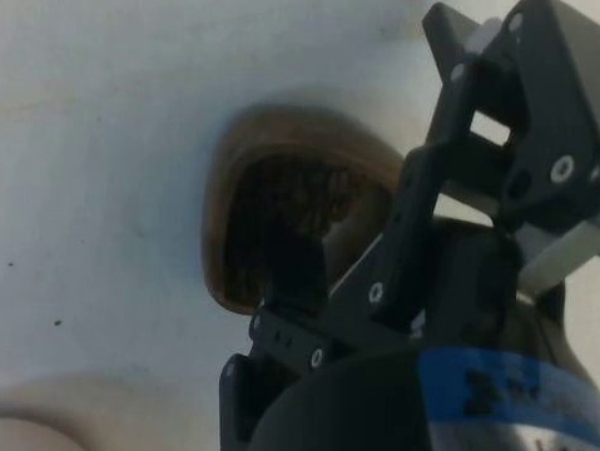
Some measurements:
Determine whether the spot at pixel (23, 267) or the spot at pixel (343, 45) is closer to the camera.
Should be the spot at pixel (343, 45).
Estimate depth: the spot at pixel (282, 123). (in mm)
Somewhere near 256 mm.
Can you tell how far the spot at pixel (305, 65) is from the camera? (in mm)
Depth: 256 mm.
How far away from the viewer does the spot at pixel (138, 421) sit? (in mm)
Approximately 375 mm.
Quick check: how far is the spot at pixel (282, 123) from the spot at pixel (385, 79)? (in mm)
They're about 39 mm apart.
